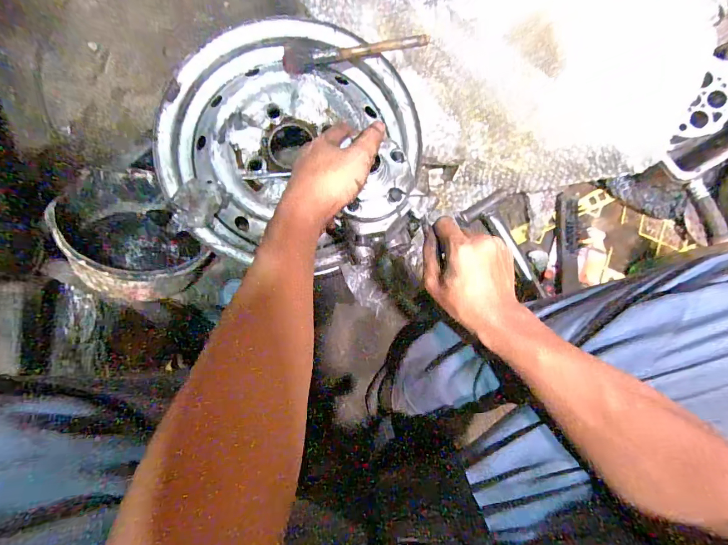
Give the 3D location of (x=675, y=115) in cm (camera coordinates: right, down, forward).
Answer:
(47.1, -23.8, 59.2)

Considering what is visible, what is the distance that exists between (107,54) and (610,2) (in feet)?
2.837

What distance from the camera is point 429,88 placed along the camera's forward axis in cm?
61.7

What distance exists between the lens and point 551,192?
69.1 cm

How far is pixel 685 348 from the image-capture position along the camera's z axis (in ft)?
1.102

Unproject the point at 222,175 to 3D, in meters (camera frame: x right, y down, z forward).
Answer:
(-0.191, -0.131, 0.530)

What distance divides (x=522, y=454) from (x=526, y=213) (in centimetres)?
45.3

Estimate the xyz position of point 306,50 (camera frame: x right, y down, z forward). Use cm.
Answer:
(-7.8, -30.6, 53.9)

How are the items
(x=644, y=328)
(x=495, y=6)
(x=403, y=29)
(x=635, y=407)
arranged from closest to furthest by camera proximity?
(x=635, y=407), (x=644, y=328), (x=403, y=29), (x=495, y=6)

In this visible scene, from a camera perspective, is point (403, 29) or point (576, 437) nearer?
point (576, 437)

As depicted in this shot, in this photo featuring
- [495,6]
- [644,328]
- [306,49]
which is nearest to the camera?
[644,328]

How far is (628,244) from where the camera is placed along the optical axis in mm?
723

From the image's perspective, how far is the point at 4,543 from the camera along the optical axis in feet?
0.753

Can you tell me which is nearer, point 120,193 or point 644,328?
point 644,328

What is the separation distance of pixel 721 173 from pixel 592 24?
0.338 meters

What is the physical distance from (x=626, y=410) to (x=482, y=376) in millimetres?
193

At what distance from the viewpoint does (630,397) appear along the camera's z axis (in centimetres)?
31.1

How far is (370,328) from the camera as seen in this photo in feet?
2.165

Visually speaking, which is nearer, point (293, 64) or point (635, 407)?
point (635, 407)

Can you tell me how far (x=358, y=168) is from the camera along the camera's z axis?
1.116 ft

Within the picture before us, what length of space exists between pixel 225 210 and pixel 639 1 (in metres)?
0.737

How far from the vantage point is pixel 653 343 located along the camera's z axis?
1.157 feet

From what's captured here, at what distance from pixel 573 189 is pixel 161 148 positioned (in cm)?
67.1
